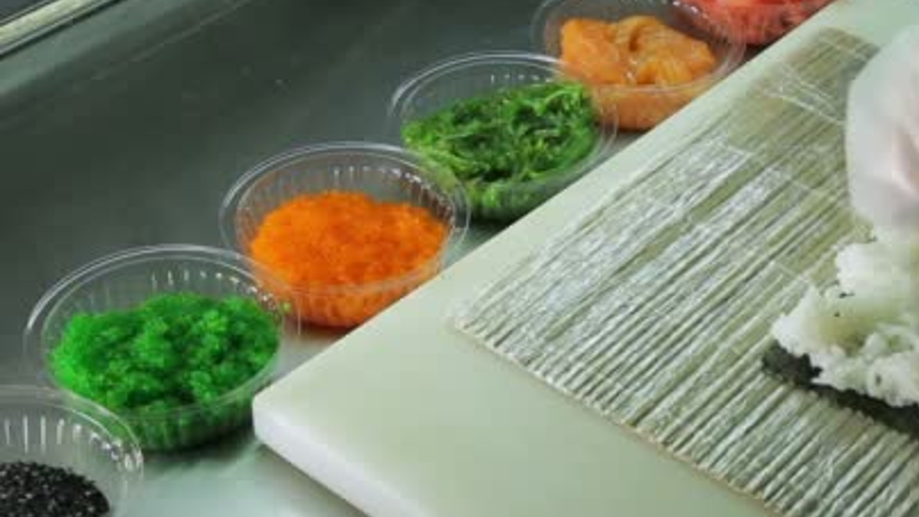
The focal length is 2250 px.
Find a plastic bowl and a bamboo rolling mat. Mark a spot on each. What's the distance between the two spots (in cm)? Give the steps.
Plastic bowl: at (135, 290), depth ≈ 84.6 cm
Bamboo rolling mat: at (808, 454), depth ≈ 78.7 cm
Offset across the image ≈ 25.7 cm
Depth offset = 84.6 - 78.7 = 5.9 cm
Straight-line distance = √(offset across the image² + depth offset²) = √(25.7² + 5.9²) = 26.4 cm
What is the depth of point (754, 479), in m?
0.780
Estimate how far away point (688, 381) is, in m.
0.810
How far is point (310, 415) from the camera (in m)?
0.789
